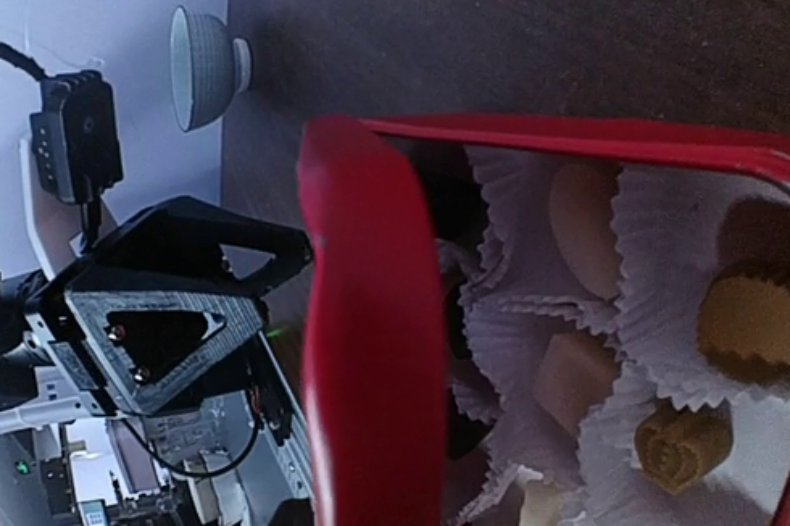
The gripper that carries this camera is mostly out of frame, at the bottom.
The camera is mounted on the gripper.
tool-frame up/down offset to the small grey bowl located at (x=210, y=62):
4.2 centimetres up.
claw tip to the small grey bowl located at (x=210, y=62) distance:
38.9 centimetres.
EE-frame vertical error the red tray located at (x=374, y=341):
5.2 centimetres up.
